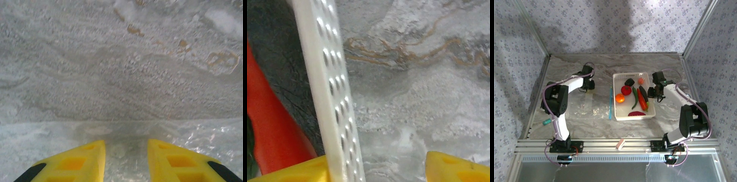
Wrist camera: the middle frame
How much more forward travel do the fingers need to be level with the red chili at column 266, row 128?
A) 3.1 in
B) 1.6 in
B
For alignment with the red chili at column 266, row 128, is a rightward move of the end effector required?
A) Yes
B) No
B
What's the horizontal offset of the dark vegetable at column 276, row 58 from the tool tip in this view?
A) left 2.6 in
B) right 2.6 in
A
